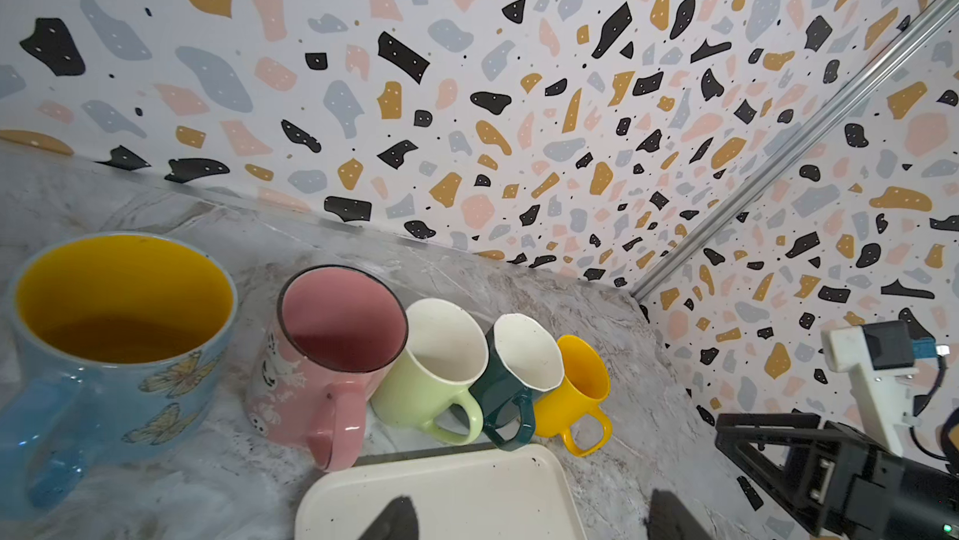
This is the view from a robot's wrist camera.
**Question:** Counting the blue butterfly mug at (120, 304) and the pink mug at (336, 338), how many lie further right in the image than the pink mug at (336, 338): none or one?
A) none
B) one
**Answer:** A

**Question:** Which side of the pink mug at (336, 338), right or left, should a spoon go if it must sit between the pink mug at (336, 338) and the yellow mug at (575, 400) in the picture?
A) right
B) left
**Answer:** A

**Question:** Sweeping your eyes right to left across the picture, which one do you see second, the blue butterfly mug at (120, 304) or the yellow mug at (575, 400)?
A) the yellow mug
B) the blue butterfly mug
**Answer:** B

